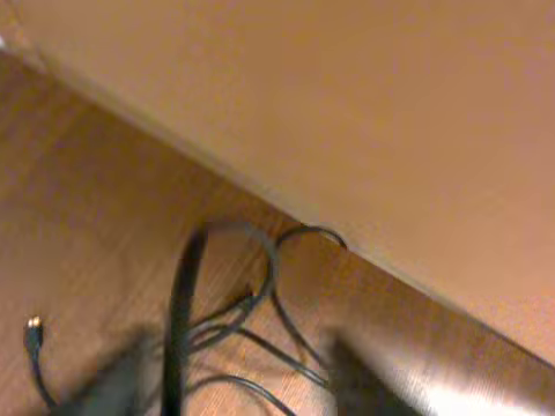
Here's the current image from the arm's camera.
Q: Work out how far the tan wall at pixel (361, 104) is from the camera's viewpoint. Round it.
A: I'd estimate 9 in.
Q: Is point (453, 81) less than 12 in from the camera?
A: yes
Q: Could you estimate how far point (133, 57) is from the camera? Round it.
A: Depth: 13 in.
Q: point (548, 184) further from lens than point (63, 230)
A: no
Q: How do point (515, 146) and point (241, 343) compare, which is closer to the camera?
A: Point (515, 146) is the nearer one.
Q: Determine whether point (377, 78) is positioned at a distance of less than 4.3 in from the camera.
A: no
Q: Roughly how far is point (453, 81) from the tan wall at pixel (361, 104) in the actual scene? Round it.
A: Looks like 2 in.
Q: How far does point (63, 230) sit from point (241, 343)? Round it.
A: roughly 9 in
